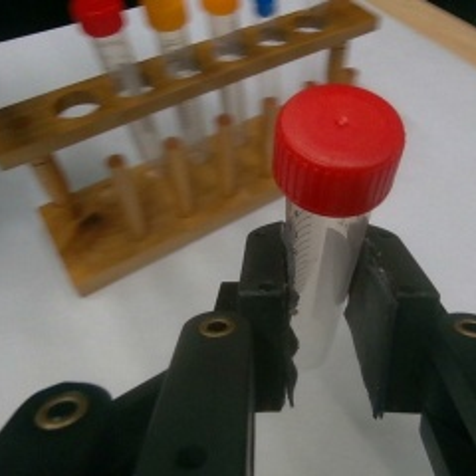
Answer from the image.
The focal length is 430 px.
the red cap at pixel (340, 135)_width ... 0.7 inches.
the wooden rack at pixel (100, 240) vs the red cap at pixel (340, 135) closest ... The red cap.
